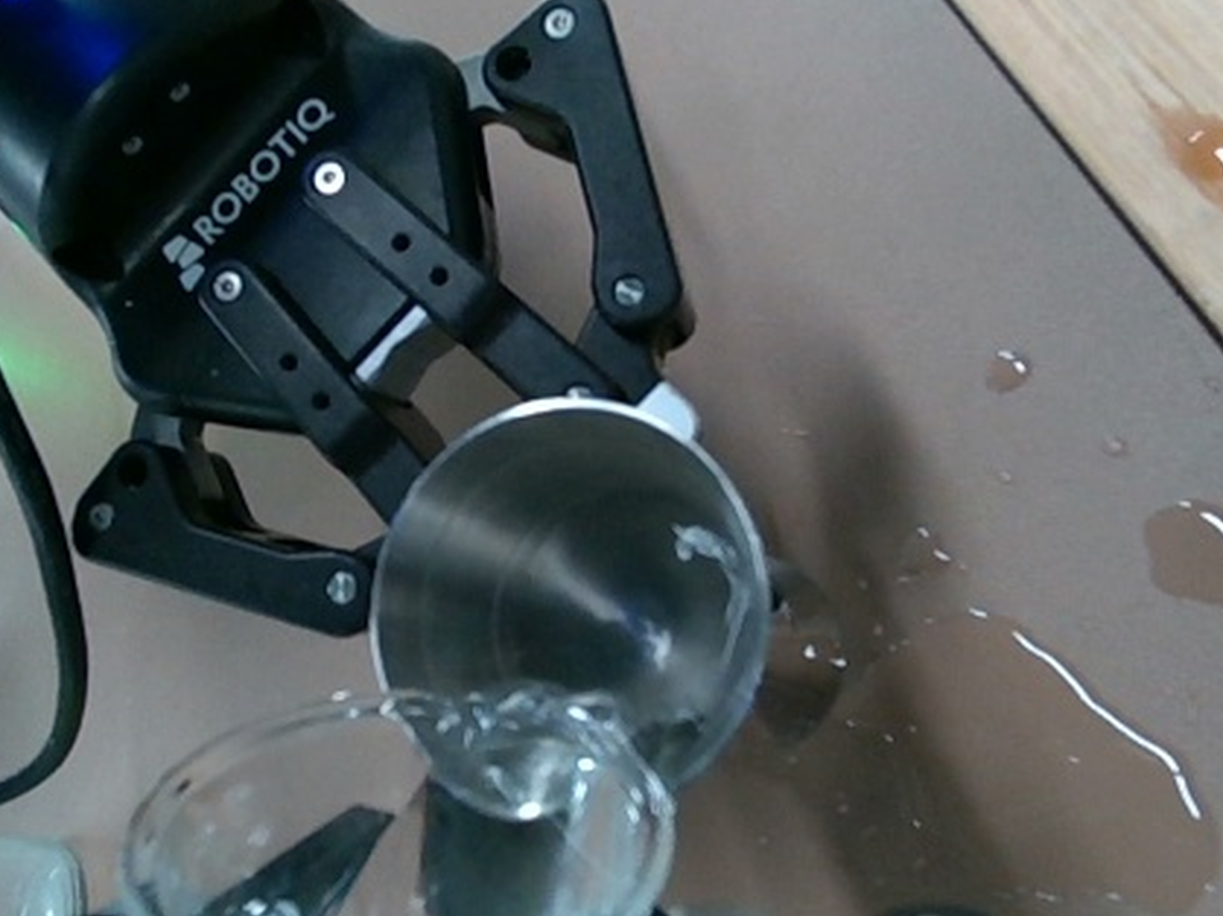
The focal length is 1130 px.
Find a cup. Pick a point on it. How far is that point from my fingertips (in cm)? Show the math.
Where the fingertips would meet: at (452, 845), depth ≈ 16.4 cm
Cup: at (392, 894), depth ≈ 12.4 cm
Forward = object depth − fingertip depth = 12.4 − 16.4 = -4.0 cm
Right of the fingertips ≈ -0.4 cm
Down from the fingertips ≈ -0.9 cm
Distance = √(forward² + right² + down²) = √((-4.0)² + (-0.4)² + (-0.9)²) = 4.1 cm
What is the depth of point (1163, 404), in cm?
21.3
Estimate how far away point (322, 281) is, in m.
0.199
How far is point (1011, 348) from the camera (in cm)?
23.8
